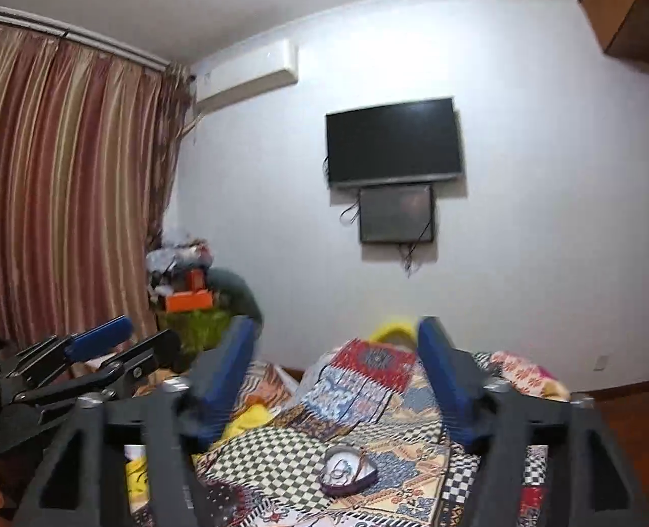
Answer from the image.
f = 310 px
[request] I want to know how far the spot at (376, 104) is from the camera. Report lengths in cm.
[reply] 159.3 cm
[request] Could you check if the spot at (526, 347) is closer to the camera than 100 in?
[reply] yes
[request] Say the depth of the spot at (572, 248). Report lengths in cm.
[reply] 122.9 cm
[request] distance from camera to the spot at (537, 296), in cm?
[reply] 133.6 cm
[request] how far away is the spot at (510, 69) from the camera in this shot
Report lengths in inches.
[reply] 49.1 in
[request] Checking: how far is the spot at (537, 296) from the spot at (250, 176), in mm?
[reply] 1874 mm
